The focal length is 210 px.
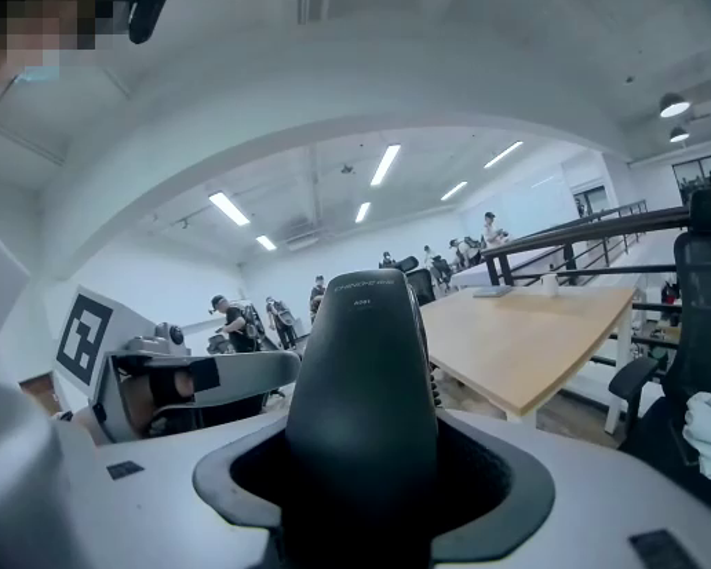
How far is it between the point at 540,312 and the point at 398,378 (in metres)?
0.877

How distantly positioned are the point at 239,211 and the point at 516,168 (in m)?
6.233

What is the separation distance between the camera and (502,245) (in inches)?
49.18

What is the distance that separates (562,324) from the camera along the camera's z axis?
469 millimetres

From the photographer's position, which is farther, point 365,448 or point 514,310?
point 514,310

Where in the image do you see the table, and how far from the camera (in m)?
(532, 332), 0.520 m

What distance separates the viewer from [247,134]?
3.666ft

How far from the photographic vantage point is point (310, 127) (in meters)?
1.219

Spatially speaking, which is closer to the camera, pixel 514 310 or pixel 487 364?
pixel 487 364

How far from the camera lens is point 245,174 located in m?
3.130

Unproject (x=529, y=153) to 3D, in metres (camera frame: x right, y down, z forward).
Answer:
(4.123, -3.348, 3.673)

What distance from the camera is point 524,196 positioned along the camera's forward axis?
4.080 metres

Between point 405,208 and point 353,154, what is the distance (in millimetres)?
2663

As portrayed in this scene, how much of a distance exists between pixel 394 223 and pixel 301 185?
2.895 meters

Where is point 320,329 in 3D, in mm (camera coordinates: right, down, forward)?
(-18, 23, 102)

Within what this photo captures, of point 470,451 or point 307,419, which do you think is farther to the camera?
point 307,419

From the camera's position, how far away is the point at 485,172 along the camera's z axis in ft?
15.990

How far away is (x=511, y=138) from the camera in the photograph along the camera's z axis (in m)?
3.651
